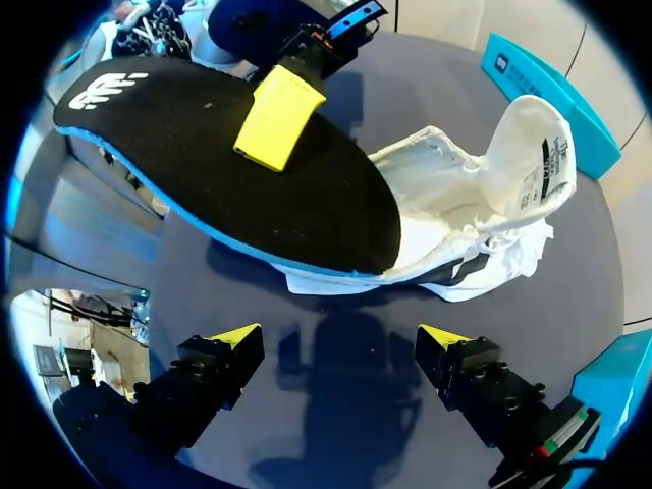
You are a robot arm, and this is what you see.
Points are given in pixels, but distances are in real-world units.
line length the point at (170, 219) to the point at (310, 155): 11 in
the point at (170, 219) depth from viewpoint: 10 in
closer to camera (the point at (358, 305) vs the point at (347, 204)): the point at (347, 204)
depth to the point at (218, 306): 8 in
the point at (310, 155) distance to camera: 3 in
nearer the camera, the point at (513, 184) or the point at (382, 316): the point at (513, 184)
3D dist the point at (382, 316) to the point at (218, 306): 7 in
